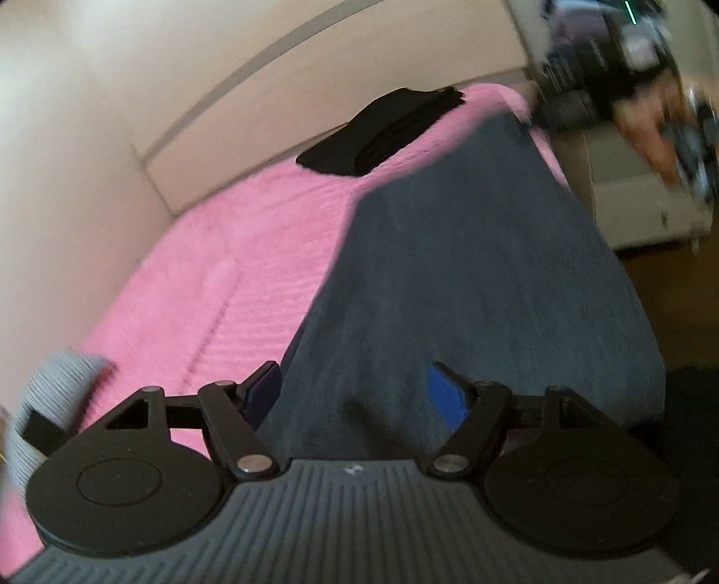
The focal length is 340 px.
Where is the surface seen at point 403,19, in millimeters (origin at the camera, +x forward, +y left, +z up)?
(604, -113, 676)

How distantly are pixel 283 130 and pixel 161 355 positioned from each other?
762 millimetres

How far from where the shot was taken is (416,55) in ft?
2.211

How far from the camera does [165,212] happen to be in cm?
133.3

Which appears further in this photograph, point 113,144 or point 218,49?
point 113,144

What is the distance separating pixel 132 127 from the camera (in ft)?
3.582

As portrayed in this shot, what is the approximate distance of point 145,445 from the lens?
59mm

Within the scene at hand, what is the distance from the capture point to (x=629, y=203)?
1.727 feet

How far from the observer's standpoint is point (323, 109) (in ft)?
2.824

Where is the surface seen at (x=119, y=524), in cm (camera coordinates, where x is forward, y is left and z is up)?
(3.8, 4.3, -4.2)

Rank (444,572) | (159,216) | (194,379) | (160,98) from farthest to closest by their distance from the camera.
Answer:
(159,216) → (160,98) → (194,379) → (444,572)

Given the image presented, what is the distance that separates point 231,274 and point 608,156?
0.782m

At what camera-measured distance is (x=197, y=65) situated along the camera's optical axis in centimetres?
84.3

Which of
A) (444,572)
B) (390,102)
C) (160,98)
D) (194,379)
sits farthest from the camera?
(160,98)

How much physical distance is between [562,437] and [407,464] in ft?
0.124

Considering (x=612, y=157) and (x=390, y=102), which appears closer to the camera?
(x=612, y=157)

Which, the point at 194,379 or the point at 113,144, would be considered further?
the point at 113,144

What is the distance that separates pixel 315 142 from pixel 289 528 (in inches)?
40.88

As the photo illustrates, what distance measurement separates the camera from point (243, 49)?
2.554 feet

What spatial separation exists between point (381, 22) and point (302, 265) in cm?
67.2

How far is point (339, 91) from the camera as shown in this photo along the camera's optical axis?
80.8 cm

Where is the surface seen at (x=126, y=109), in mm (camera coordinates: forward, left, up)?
(1025, 1001, 812)

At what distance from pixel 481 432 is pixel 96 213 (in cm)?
149.9
